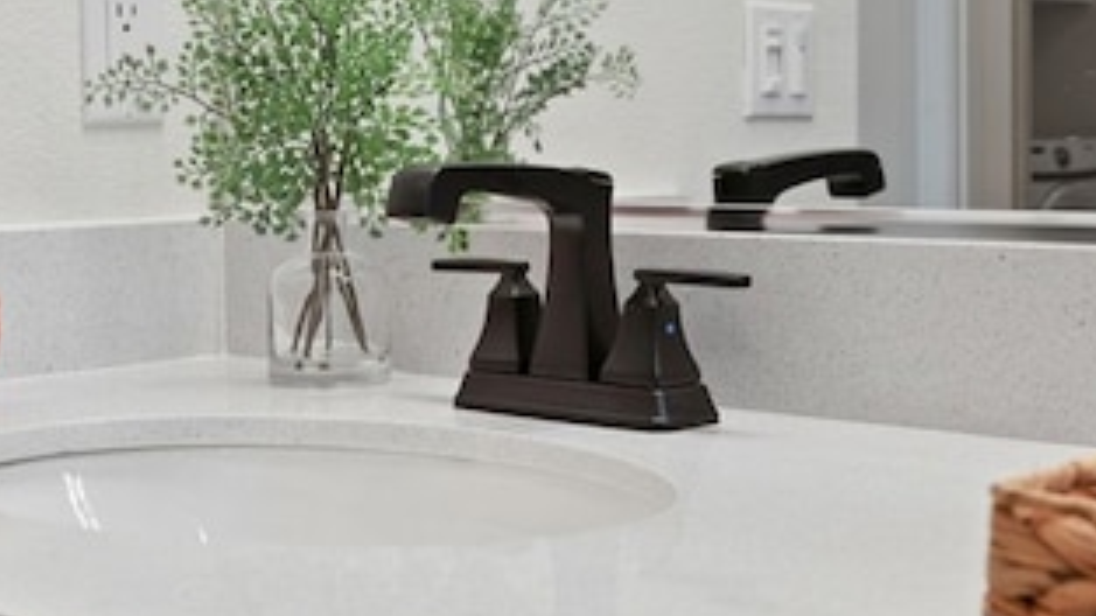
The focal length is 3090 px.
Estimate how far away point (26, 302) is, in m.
1.780
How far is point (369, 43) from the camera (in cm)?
169.9
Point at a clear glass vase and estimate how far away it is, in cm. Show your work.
Location: (327, 313)
Edges: (323, 208), (330, 383)
Apparent size = sqrt((330 - 323)**2 + (383 - 208)**2) = 175 px
Real size ~ 9.8 cm
Distance from the camera = focal length * real size / apparent size = 3090 * 9.8 / 175 = 173.0 cm
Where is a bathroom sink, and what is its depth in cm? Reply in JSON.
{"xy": [299, 481], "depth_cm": 161.6}
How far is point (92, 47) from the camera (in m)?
1.825
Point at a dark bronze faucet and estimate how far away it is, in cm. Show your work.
Location: (572, 306)
Edges: (439, 166), (681, 428)
Apparent size = sqrt((681 - 439)**2 + (428 - 166)**2) = 357 px
Real size ~ 18.3 cm
Distance from the camera = focal length * real size / apparent size = 3090 * 18.3 / 357 = 158.4 cm
